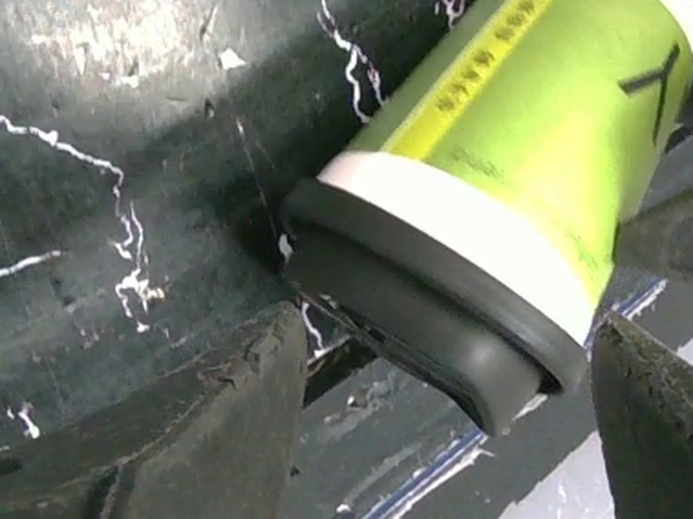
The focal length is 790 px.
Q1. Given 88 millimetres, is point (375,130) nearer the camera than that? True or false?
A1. False.

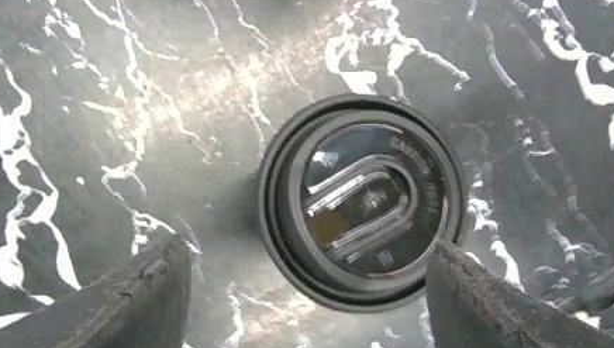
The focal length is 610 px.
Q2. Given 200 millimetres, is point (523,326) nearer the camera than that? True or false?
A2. True.

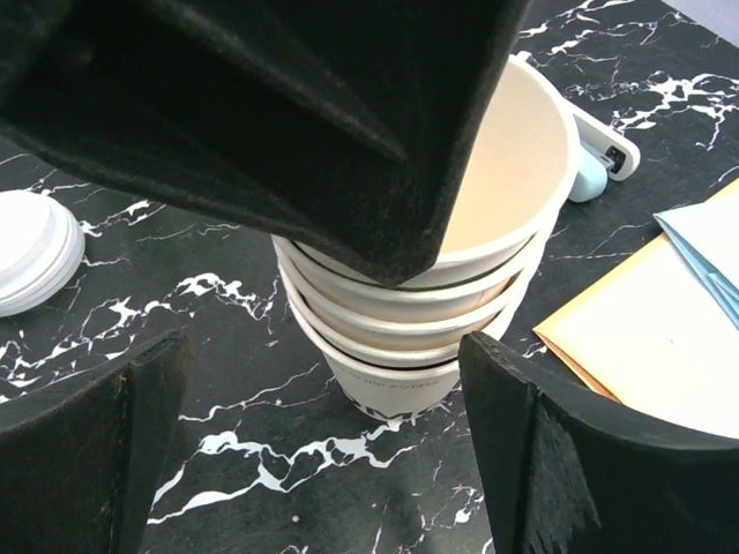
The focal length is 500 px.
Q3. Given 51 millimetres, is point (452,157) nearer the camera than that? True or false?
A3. False.

